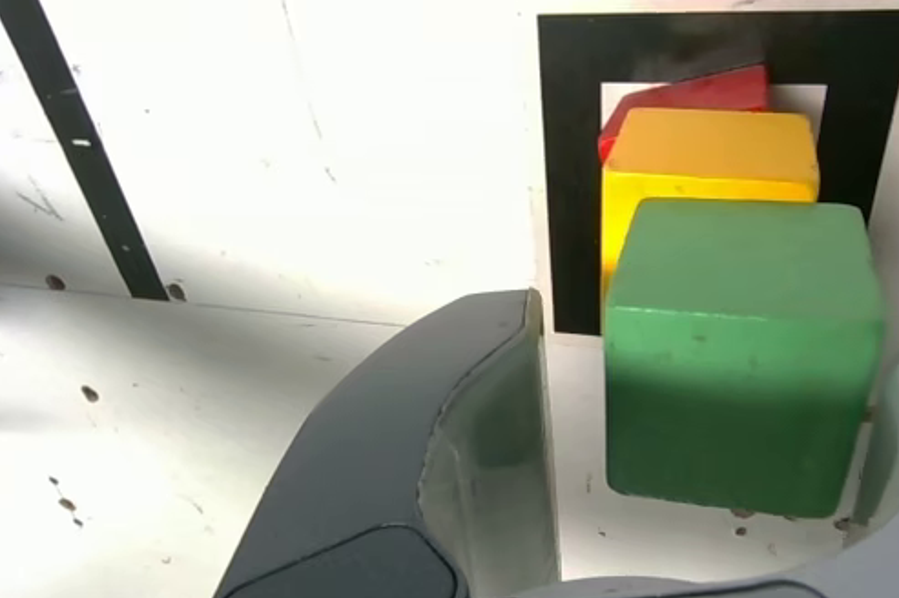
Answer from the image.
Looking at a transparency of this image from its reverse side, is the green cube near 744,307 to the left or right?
Left
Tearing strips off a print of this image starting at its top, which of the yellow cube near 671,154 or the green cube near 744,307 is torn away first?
The yellow cube
